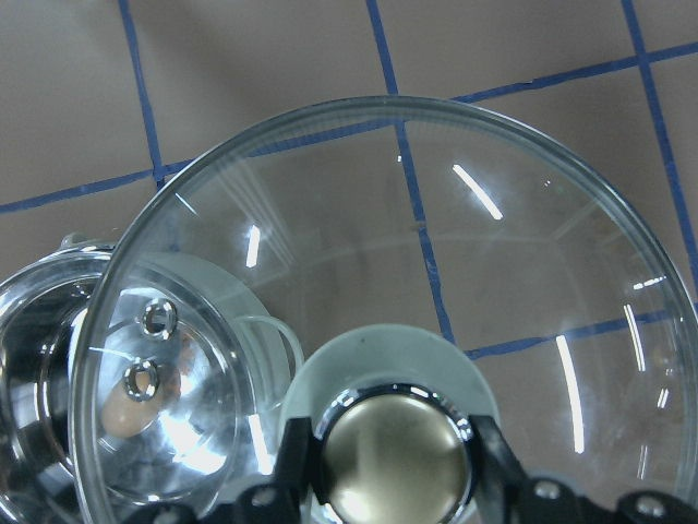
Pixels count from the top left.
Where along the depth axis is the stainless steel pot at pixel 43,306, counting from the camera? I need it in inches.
16.0 in
